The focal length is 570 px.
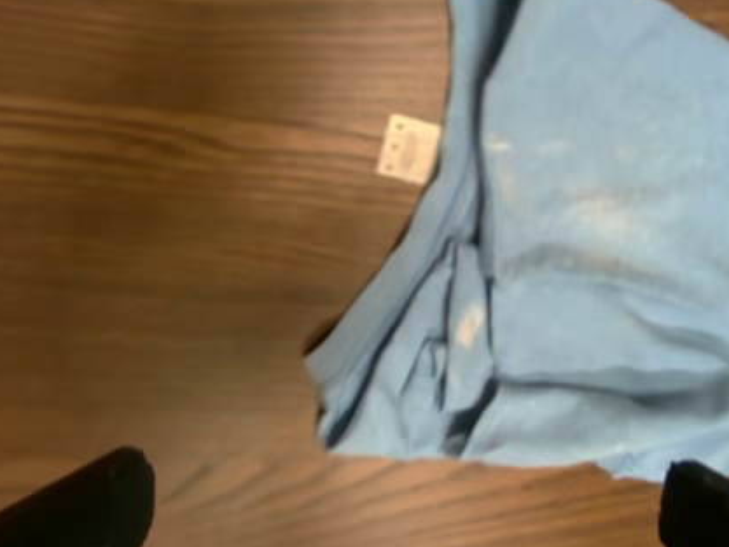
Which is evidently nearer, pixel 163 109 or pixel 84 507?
pixel 84 507

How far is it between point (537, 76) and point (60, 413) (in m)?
0.260

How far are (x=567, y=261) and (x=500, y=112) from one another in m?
0.078

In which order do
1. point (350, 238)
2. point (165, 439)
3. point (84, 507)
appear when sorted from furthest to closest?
point (165, 439)
point (350, 238)
point (84, 507)

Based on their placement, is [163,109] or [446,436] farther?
[446,436]

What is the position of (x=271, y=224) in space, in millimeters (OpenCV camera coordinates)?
(-39, -21, 250)

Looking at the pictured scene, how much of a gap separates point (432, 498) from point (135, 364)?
16.4 centimetres

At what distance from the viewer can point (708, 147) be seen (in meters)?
0.254

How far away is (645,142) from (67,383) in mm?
284

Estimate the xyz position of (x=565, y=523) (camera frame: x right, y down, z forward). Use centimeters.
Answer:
(11.5, 14.2, 31.2)

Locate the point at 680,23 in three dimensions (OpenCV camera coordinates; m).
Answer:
(0.139, -0.110, 0.237)

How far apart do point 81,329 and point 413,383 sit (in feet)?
0.496

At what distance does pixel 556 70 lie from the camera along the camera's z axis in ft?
0.785

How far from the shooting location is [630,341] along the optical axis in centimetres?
28.0

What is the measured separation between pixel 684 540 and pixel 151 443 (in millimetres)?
247

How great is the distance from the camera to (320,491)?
0.292 metres

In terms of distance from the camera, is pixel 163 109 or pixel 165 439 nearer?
pixel 163 109

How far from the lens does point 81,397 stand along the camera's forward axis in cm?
26.6

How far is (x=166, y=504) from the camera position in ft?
0.938

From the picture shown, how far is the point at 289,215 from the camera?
0.817 ft

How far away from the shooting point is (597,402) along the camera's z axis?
0.920 feet

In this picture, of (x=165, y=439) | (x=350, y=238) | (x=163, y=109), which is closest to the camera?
(x=163, y=109)

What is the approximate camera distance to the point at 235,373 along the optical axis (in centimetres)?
26.8
